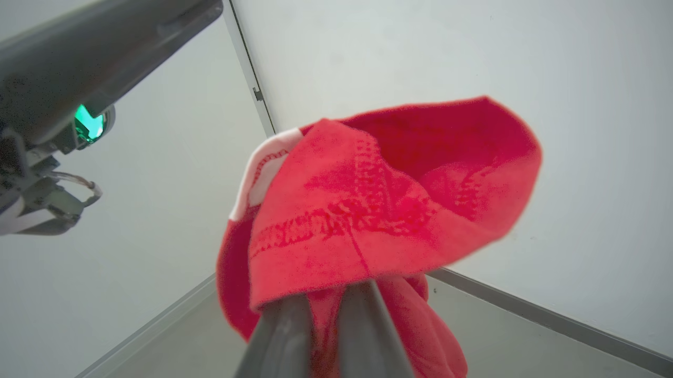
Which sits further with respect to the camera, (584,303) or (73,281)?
(73,281)

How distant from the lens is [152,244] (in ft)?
2.05

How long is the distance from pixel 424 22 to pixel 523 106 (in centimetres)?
19.4

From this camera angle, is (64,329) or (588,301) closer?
(588,301)

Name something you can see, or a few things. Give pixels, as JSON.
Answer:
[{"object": "cloth", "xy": [378, 200]}]

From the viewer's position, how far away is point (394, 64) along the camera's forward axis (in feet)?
1.51

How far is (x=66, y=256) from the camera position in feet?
1.71

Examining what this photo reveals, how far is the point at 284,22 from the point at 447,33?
1.301 ft

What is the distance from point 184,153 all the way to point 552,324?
0.91 meters

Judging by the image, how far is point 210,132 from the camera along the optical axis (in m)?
0.67

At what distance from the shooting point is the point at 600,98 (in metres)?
0.29

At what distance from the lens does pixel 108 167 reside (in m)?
0.54

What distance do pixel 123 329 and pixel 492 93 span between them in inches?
36.79

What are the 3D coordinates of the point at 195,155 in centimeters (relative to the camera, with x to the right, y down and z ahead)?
(-36.1, -13.4, 65.4)

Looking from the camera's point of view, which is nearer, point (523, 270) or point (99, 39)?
point (99, 39)

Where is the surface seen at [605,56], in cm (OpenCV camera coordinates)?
(30.2, -17.0, 26.8)

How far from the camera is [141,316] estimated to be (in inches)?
25.14

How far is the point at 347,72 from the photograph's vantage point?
546mm
